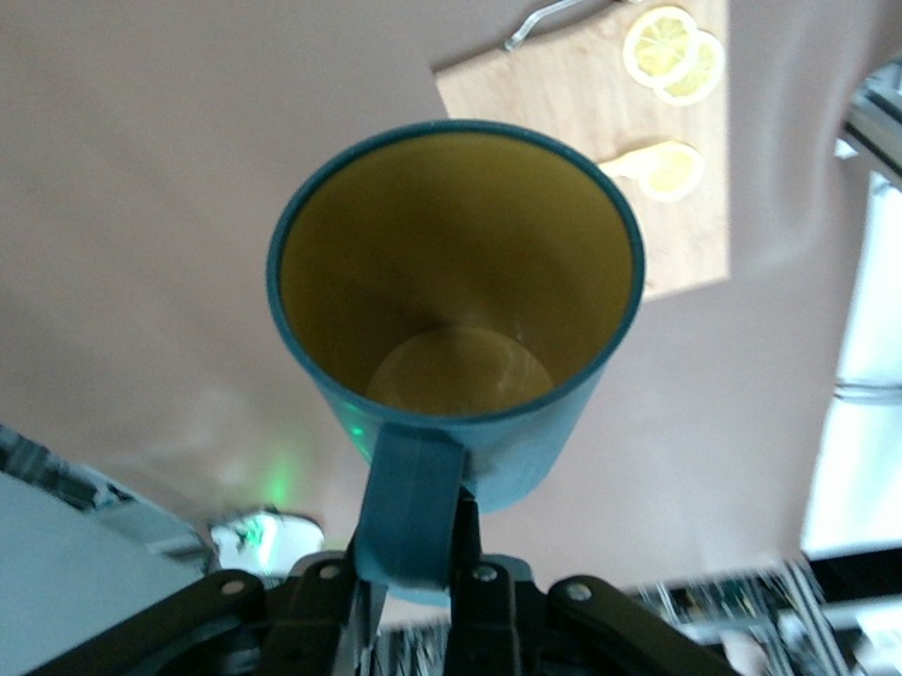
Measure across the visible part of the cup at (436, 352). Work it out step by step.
Actual size ≈ 6.9 cm
Endpoints: (321, 391), (641, 285)
Apparent size = √((641 - 321)² + (391 - 285)²) = 337 px
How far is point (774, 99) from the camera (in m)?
0.498
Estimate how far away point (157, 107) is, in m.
0.488
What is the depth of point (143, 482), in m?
0.958
